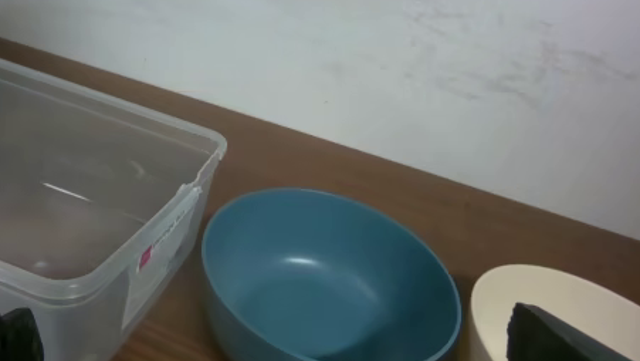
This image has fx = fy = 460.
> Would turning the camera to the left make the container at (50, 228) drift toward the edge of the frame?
No
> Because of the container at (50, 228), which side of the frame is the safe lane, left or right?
Right
